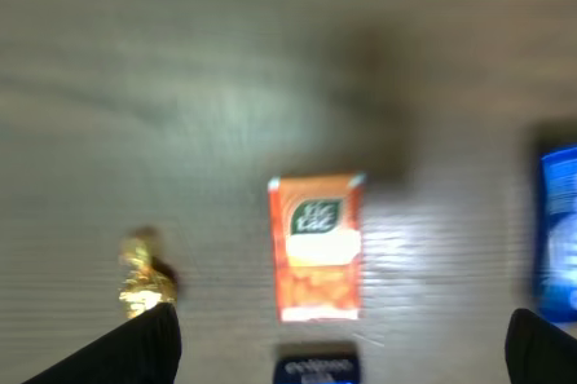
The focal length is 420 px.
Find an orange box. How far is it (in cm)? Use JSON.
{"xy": [315, 246], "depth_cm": 16.3}
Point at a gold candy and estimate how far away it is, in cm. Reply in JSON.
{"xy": [141, 273], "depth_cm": 17.9}
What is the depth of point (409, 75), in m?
0.167
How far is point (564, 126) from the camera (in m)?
0.171
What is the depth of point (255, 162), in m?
0.173
